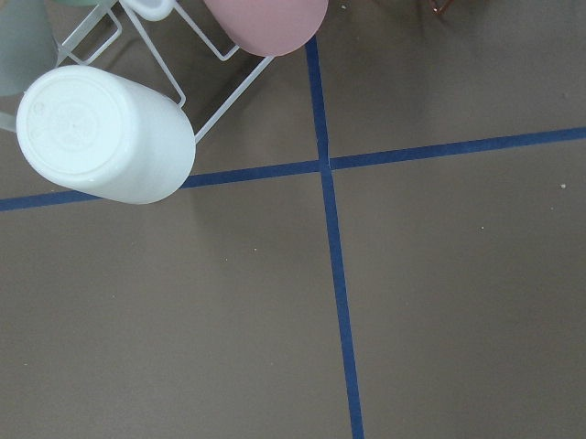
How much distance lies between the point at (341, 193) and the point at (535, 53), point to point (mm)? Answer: 198
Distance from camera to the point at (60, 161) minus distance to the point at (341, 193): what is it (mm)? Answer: -164
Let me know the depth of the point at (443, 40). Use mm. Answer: 351
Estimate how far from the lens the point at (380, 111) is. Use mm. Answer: 353
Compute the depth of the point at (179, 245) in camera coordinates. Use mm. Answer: 357
